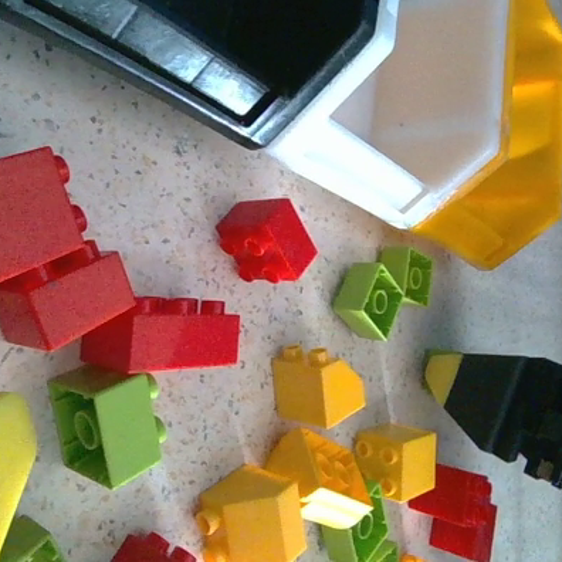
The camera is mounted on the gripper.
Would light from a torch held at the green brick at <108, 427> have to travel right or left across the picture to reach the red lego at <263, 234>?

right

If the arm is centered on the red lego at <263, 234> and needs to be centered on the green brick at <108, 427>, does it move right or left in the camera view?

left

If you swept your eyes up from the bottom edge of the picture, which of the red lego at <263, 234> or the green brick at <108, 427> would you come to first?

the green brick

